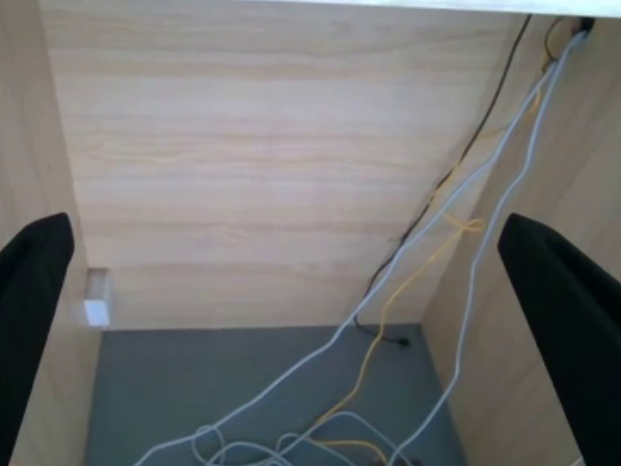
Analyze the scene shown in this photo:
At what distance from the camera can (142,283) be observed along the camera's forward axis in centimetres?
112.8

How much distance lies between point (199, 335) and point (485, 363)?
0.588 metres

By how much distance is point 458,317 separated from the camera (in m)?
1.204

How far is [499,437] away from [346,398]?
0.986ft

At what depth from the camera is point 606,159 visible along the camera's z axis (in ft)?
2.754

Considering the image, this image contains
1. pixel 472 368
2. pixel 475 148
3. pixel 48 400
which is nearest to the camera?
pixel 48 400

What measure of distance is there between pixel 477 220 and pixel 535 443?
1.327 feet

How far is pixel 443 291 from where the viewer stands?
1259 mm

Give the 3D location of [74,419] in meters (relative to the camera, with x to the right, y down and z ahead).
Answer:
(-0.411, 0.327, 0.956)

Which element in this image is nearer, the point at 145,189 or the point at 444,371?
the point at 145,189

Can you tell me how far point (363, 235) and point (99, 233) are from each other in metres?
0.502

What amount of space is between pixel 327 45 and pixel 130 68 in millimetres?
288

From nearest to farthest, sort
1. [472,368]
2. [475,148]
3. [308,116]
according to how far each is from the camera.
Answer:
1. [308,116]
2. [475,148]
3. [472,368]

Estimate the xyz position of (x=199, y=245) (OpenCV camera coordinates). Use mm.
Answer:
(-210, 28, 1087)

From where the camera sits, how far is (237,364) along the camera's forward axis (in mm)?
1221

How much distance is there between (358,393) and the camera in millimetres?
1222

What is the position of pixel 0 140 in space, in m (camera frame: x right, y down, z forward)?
(-0.332, -0.099, 0.594)

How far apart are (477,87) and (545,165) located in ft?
0.536

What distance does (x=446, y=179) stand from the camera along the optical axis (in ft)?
3.536

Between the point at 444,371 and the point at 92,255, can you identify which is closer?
the point at 92,255

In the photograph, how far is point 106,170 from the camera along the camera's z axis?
0.931m

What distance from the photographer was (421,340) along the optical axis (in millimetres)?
1333
